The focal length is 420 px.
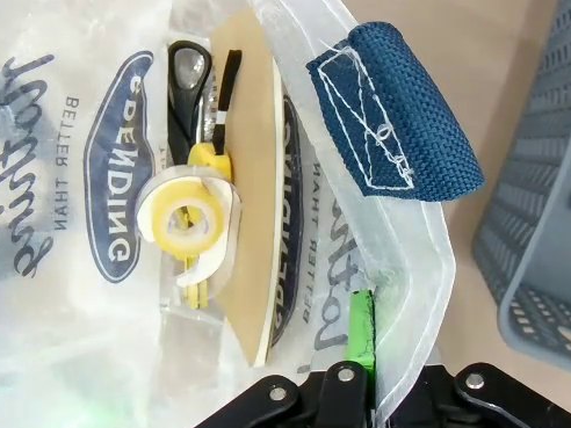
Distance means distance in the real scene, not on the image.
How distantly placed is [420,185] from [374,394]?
0.055 m

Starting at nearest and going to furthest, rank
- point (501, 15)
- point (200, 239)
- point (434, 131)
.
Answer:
point (434, 131) → point (200, 239) → point (501, 15)

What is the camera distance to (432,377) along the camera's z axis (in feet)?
0.332

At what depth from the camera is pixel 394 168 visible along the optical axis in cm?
10.0

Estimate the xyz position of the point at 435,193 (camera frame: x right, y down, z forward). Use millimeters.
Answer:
(35, -5, 93)

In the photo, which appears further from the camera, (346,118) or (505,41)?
(505,41)

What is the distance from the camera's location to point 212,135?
0.218 meters

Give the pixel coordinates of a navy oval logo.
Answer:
[122,167]

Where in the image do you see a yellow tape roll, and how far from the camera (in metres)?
[193,214], 0.212 metres

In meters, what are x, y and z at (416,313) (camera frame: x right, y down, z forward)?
(0.036, 0.027, 0.110)

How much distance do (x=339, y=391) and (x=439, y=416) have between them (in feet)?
0.083

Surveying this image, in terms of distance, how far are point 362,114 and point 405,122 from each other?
0.045ft

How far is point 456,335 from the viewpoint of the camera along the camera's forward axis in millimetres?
322

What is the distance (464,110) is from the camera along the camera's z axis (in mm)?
311

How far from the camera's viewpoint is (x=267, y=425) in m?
0.090

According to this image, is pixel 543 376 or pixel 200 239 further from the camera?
pixel 543 376

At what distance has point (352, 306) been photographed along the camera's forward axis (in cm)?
12.8

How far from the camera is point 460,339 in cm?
32.1

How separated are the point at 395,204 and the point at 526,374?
0.301 meters
